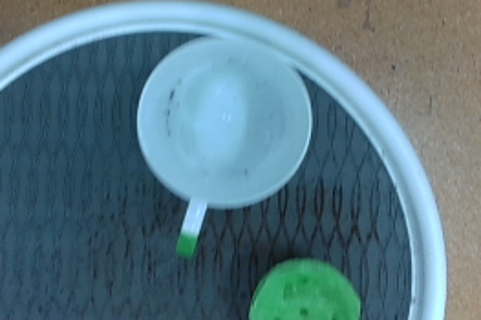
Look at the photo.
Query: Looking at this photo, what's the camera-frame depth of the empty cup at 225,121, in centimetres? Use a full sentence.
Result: Relative to the camera, the empty cup at 225,121 sits at a depth of 30.1 cm.
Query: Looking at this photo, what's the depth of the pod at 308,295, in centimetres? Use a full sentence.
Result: Relative to the camera, the pod at 308,295 sits at a depth of 27.4 cm.
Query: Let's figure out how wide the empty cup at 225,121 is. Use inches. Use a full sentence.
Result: The width of the empty cup at 225,121 is 2.8 in.
